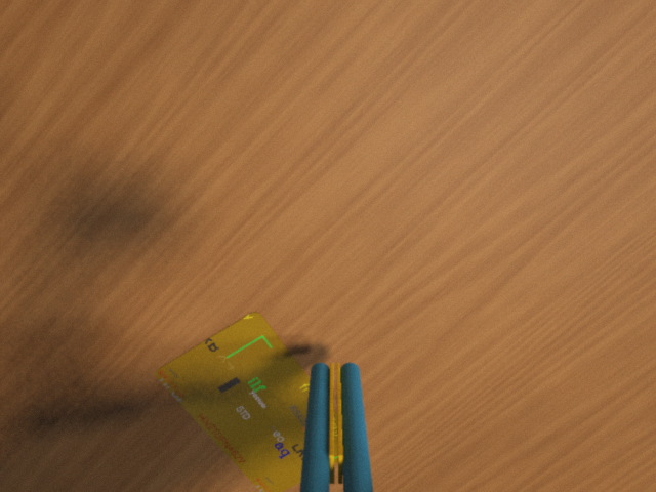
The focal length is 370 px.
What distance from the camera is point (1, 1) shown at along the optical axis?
0.386 ft

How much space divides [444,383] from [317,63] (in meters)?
0.142

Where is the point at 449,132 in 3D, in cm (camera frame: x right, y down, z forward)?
(4.4, -4.1, 13.5)

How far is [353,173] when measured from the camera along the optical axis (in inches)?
5.42

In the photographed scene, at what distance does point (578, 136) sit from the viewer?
137mm

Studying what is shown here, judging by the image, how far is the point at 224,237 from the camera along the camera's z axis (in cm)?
14.2

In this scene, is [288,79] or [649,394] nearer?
[288,79]

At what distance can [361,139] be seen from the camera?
134 millimetres

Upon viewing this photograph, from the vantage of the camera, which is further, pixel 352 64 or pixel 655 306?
pixel 655 306

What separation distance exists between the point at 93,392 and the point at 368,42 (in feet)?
0.585

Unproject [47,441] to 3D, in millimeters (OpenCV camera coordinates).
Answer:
(-126, 88, 166)

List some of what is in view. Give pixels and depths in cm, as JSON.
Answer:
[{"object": "card", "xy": [247, 400], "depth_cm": 16.3}]

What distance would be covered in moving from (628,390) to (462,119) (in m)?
0.149

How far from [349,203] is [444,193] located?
0.120 feet

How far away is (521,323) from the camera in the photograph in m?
0.159

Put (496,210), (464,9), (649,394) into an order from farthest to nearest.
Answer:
(649,394) → (496,210) → (464,9)

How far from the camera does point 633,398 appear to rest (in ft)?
0.566

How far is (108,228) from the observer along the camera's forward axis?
0.458 ft
